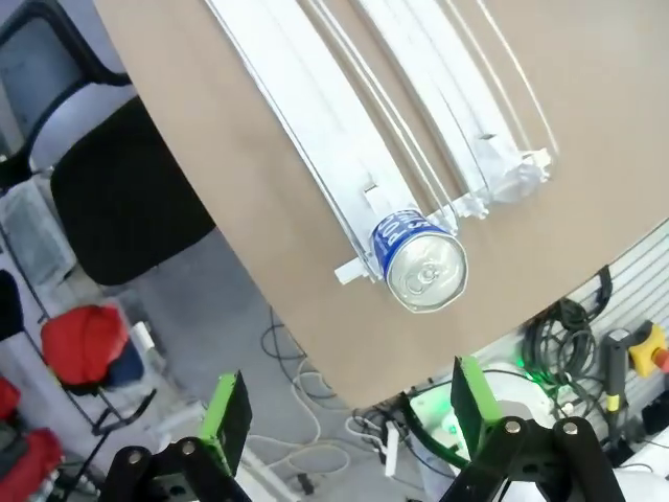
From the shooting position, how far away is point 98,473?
1.653m

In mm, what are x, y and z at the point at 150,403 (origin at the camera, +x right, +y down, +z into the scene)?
(-848, 663, 1493)

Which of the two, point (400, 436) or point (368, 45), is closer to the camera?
point (368, 45)

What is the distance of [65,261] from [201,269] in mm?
522

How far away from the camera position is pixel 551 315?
0.527 meters

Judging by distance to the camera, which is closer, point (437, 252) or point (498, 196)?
point (437, 252)

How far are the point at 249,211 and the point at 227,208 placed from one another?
2.2cm

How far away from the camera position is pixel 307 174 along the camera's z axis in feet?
1.110

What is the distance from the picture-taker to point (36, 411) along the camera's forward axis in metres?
1.445

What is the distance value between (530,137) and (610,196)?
0.134 metres

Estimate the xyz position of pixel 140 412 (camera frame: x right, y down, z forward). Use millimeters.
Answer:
(-841, 666, 1383)

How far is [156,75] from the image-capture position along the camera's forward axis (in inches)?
12.02

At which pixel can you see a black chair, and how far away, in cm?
(125, 199), 80.9 cm

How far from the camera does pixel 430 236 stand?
0.716 ft

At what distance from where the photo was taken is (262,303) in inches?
53.85

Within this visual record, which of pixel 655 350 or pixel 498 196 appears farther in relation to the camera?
pixel 655 350

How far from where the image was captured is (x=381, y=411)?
146.4 centimetres

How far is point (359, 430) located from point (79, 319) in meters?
1.198
